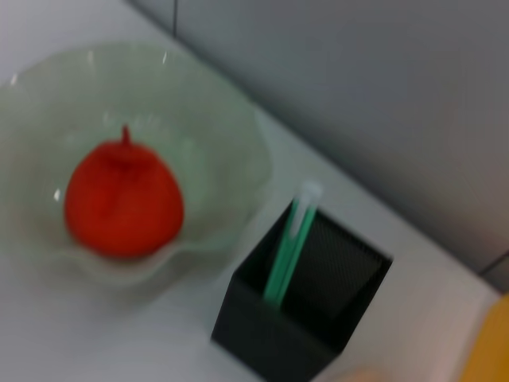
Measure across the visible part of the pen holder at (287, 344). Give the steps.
Actual size ≈ 11.9 cm
Edge pixels: (250, 367), (345, 229)
Size in the image = √((345 - 250)² + (367 - 229)²) = 168 px
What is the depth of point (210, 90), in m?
0.426
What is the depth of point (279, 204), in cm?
43.4
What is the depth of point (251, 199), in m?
0.403
